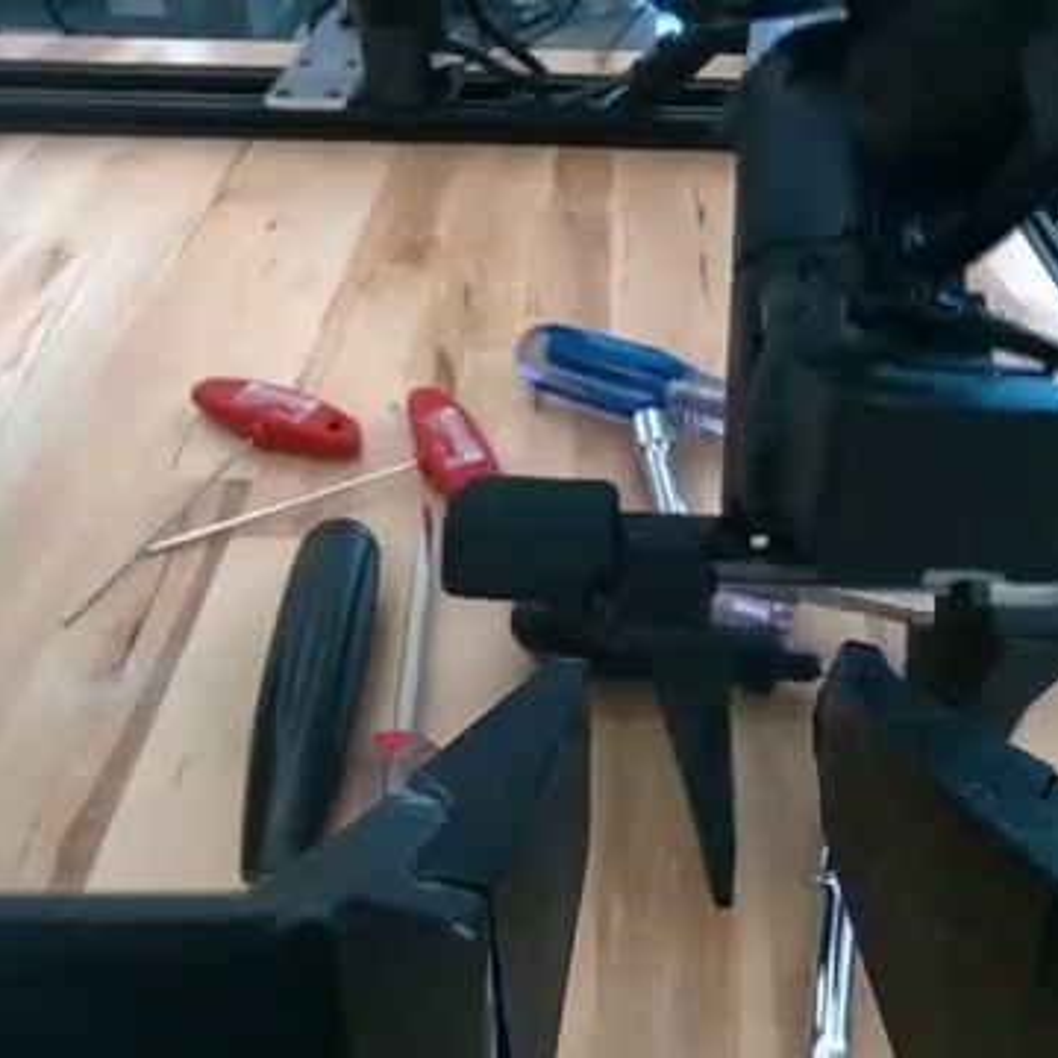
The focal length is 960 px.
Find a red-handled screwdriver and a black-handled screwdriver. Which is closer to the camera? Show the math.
Red-handled screwdriver: pixel (283, 421), depth ~ 36.6 cm
Black-handled screwdriver: pixel (301, 721), depth ~ 25.7 cm
Compare the depths: 25.7 < 36.6
Closer to the camera: black-handled screwdriver
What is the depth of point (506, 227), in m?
0.512
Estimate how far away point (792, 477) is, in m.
0.188
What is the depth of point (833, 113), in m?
0.210
